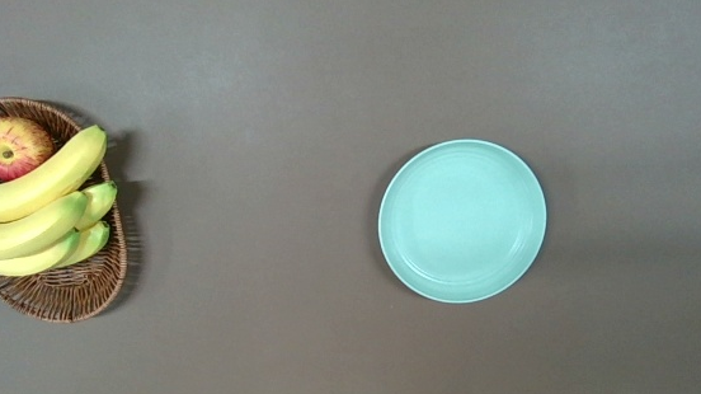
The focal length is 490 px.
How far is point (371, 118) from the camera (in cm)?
58.2
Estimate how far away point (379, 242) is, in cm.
62.3
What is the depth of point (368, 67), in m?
0.565
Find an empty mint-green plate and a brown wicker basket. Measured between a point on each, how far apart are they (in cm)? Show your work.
Empty mint-green plate: pixel (462, 220), depth ≈ 60.5 cm
Brown wicker basket: pixel (62, 295), depth ≈ 65.2 cm
Gap across the image ≈ 53.0 cm
Depth gap = 65.2 − 60.5 = 4.7 cm
Straight-line distance = √(gap across the image² + depth gap²) = √(53.0² + 4.7²) = 53.2 cm
